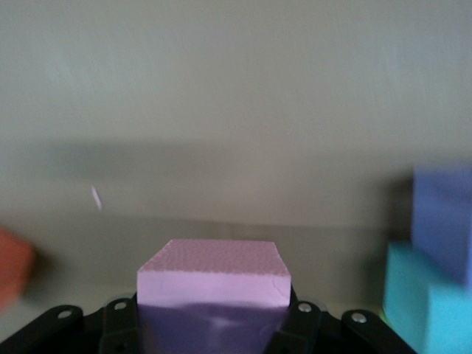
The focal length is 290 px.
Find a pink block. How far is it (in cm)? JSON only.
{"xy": [214, 295], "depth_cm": 10.9}
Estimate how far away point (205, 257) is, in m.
0.130
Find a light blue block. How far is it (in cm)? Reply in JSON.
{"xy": [426, 306], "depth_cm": 16.3}
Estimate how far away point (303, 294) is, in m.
0.230
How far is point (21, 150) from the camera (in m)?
0.227
